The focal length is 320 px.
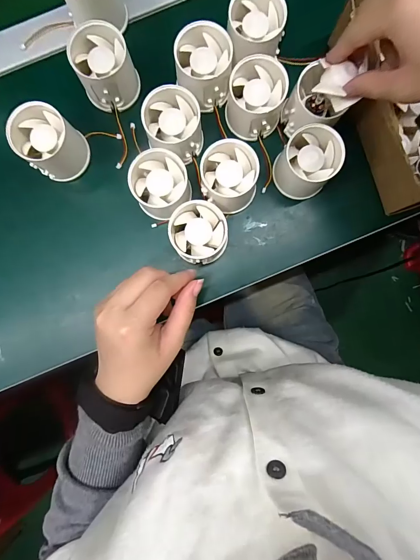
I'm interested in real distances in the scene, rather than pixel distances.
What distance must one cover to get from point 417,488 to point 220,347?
0.293m

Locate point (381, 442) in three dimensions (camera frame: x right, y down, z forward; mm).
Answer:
(111, 106, 207)

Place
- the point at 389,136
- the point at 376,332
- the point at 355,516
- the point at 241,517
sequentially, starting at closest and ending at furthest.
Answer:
the point at 355,516 < the point at 241,517 < the point at 389,136 < the point at 376,332

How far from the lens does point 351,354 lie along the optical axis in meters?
0.855

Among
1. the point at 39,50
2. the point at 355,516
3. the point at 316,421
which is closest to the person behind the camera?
the point at 355,516

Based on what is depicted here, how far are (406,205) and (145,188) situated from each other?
0.779ft

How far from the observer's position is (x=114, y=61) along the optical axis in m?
0.293

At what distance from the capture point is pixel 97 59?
29.0 cm

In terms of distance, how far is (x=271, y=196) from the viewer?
0.332m

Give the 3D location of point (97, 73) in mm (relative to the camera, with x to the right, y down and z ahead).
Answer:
(-102, -187, 291)

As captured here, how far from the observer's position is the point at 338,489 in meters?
0.182

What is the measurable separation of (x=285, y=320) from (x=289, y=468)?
1.030 ft

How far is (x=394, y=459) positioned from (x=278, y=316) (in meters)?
0.324

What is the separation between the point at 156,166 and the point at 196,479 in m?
0.254

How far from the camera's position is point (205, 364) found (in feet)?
1.451

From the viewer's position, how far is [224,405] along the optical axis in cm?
27.1

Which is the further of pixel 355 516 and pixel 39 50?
pixel 39 50

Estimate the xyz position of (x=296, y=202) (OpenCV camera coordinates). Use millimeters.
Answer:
(90, -80, 333)

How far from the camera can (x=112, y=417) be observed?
256mm

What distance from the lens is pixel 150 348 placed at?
0.759 ft

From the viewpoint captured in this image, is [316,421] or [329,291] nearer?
[316,421]

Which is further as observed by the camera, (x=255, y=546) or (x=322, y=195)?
(x=322, y=195)

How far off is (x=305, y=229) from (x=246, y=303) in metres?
0.235
